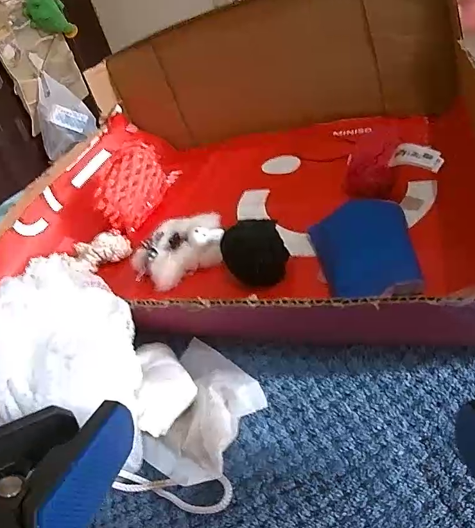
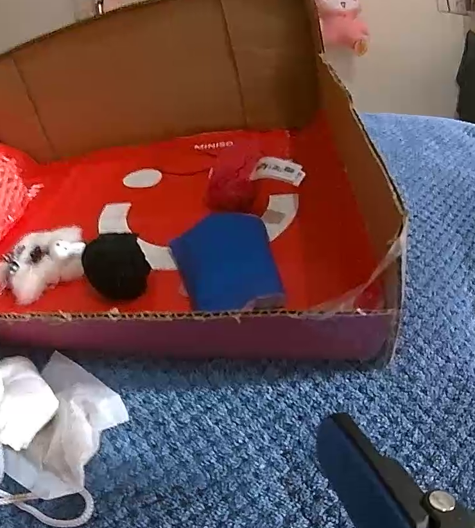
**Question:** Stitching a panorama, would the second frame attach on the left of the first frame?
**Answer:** no

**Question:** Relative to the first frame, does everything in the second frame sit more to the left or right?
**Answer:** left

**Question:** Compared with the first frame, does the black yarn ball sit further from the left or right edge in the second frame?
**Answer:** right

